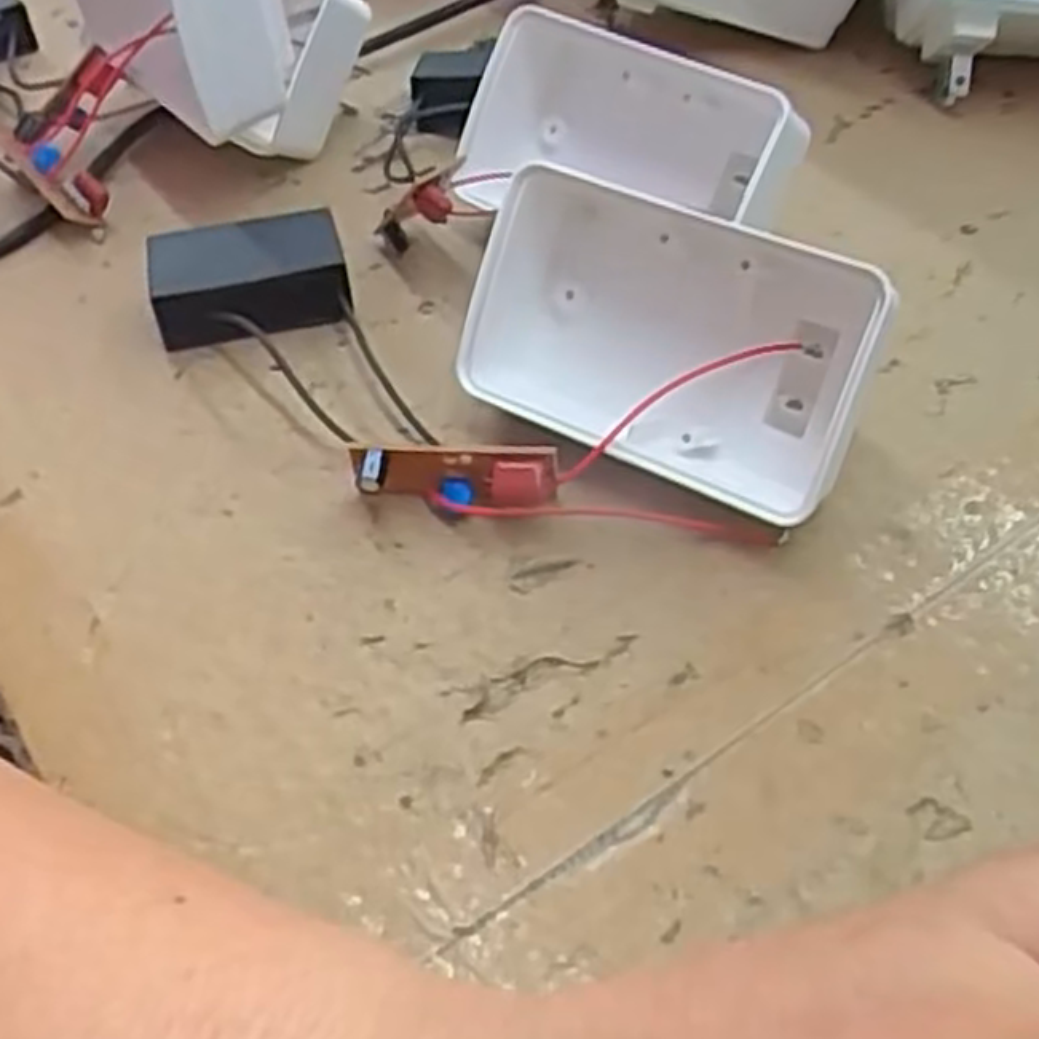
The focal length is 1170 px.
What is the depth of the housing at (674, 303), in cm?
26.7
